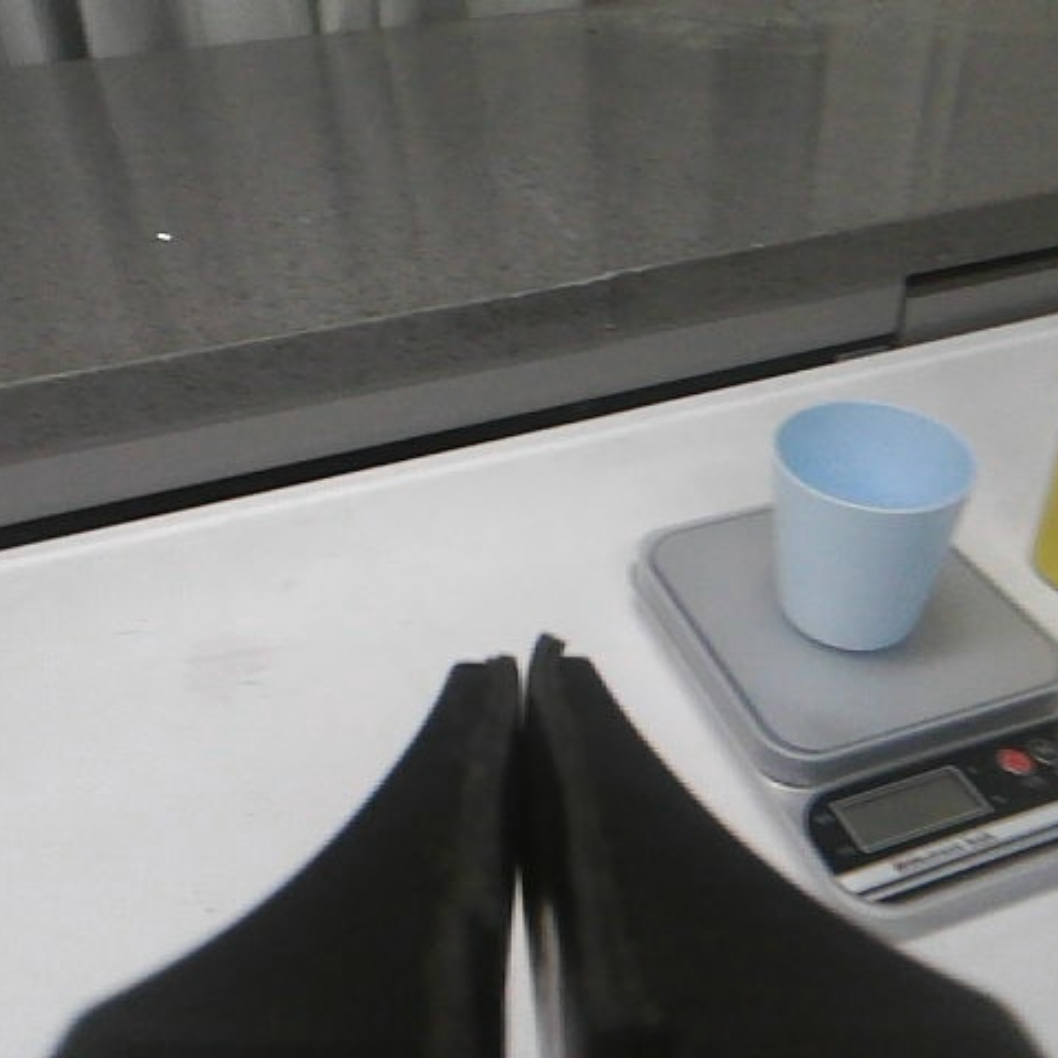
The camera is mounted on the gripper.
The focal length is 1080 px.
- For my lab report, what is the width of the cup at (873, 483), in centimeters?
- It's about 6.5 cm across.
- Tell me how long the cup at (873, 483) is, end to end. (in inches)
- Around 3.9 in long.
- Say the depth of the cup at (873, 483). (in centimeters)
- 44.8 cm from the camera.
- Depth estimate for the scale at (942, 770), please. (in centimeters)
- It's 41.8 cm away.
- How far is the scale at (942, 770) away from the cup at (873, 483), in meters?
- I get 0.115 m.
